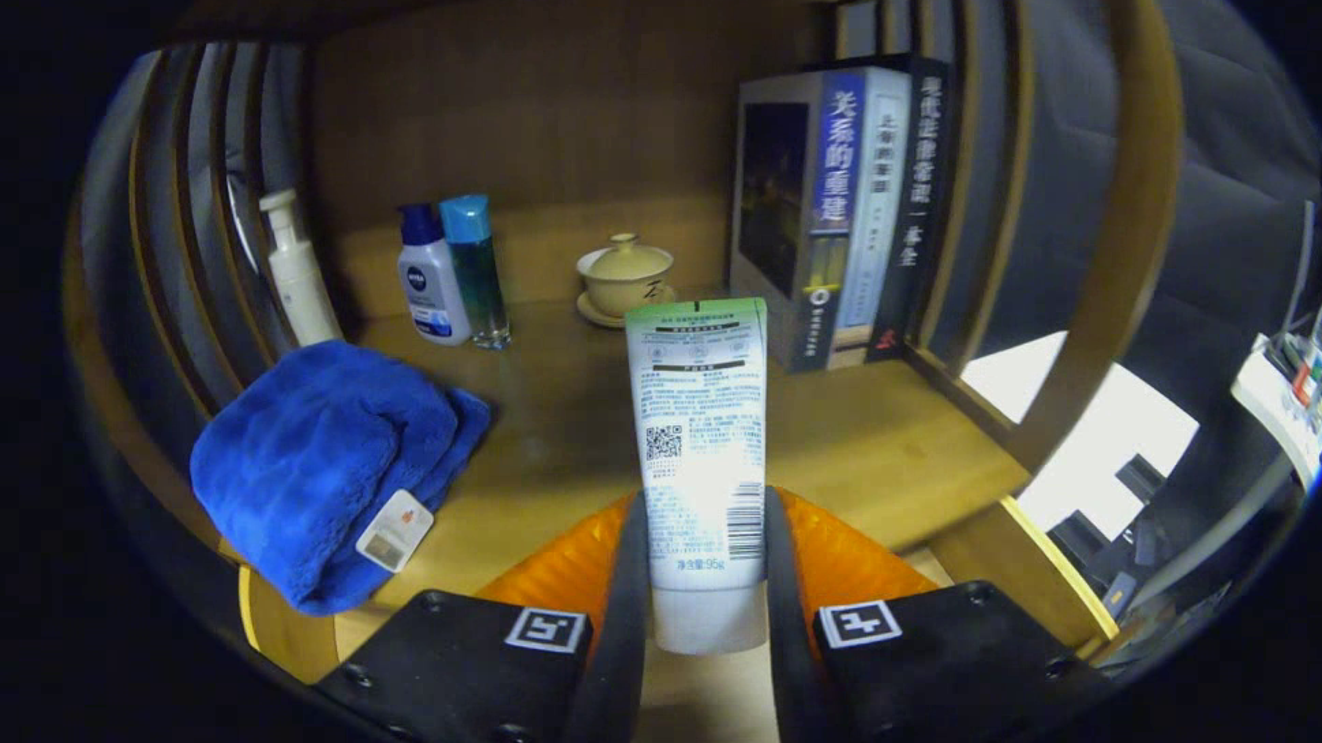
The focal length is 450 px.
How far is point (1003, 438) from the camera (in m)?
0.26
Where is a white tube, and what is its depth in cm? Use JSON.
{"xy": [699, 451], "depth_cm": 12.3}
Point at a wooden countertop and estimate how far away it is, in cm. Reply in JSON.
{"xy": [860, 445], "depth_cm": 27.5}
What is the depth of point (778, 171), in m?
0.33
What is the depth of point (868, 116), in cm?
24.8
